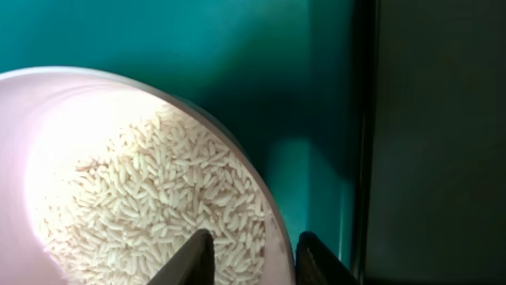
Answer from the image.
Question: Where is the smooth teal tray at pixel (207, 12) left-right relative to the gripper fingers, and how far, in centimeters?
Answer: About 1.7 centimeters to the left.

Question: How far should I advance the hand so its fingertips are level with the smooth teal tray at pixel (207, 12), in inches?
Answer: The smooth teal tray at pixel (207, 12): 2.4 inches.

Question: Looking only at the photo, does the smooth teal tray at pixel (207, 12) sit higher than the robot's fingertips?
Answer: Yes.

